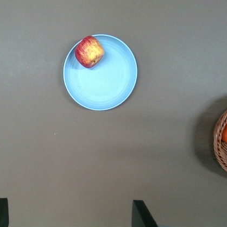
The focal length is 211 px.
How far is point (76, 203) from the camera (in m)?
0.682
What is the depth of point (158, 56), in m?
0.576
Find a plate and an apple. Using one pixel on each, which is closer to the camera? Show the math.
Plate: pixel (109, 81), depth: about 58.9 cm
Apple: pixel (89, 51), depth: about 51.0 cm
Compare the depths: 51.0 < 58.9
Closer: apple
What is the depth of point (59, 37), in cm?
57.2
